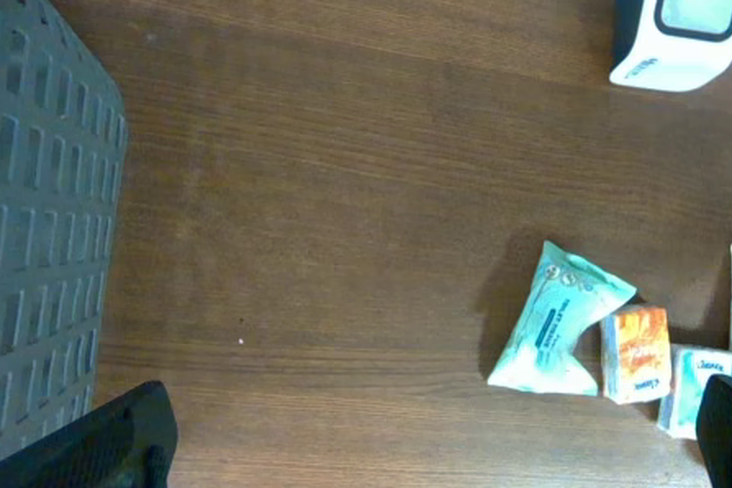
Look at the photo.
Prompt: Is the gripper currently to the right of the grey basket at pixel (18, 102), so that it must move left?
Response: Yep.

